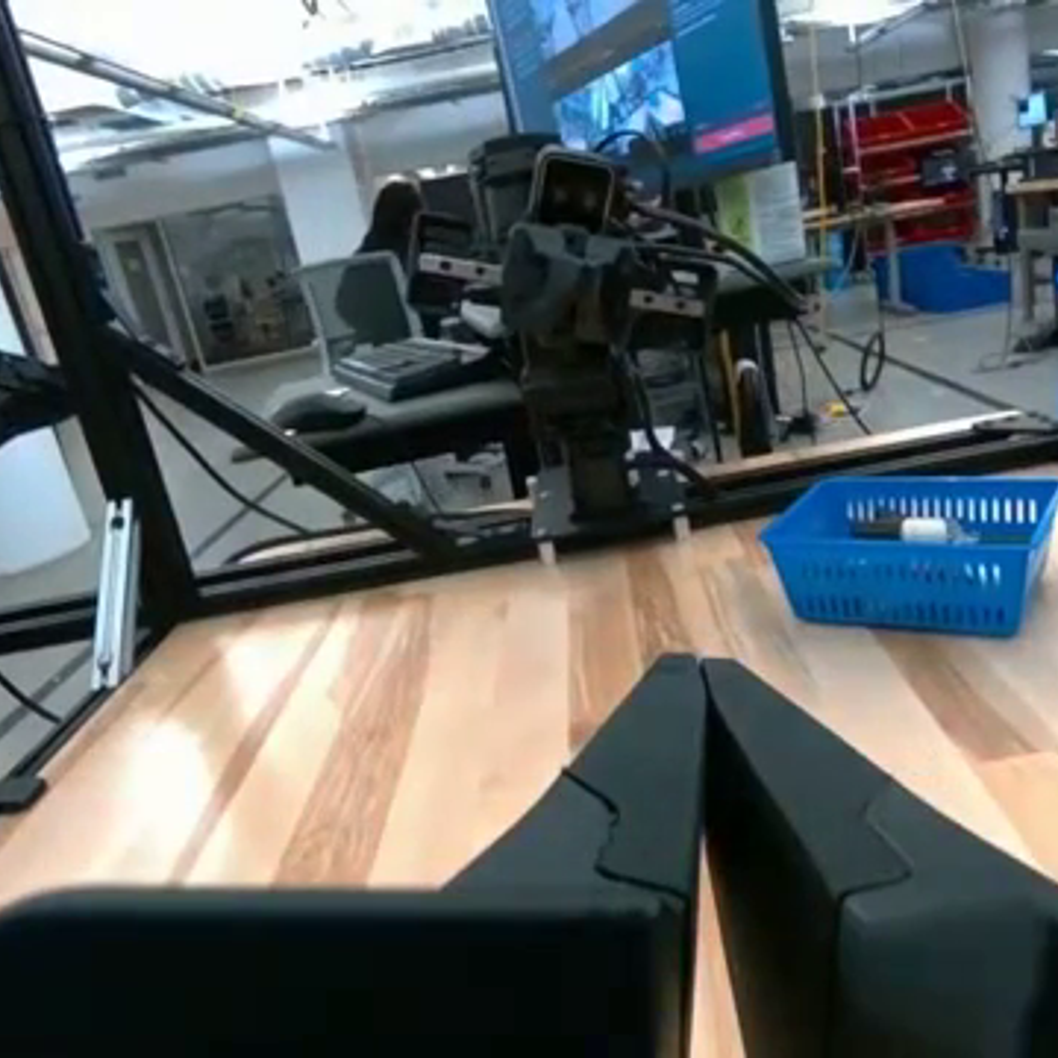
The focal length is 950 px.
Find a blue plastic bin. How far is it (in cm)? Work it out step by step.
Location: (859, 583)
Edges: (767, 548), (1043, 559)
Size in the image = sqrt((1043 - 767)^2 + (559 - 548)^2) = 276 px
Physical size: about 14.5 cm
Depth = focal length * physical size / size in the image = 950 * 14.5 / 276 = 49.9 cm
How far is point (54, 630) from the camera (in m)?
0.759
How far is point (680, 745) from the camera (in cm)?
8.0
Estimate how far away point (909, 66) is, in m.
4.949
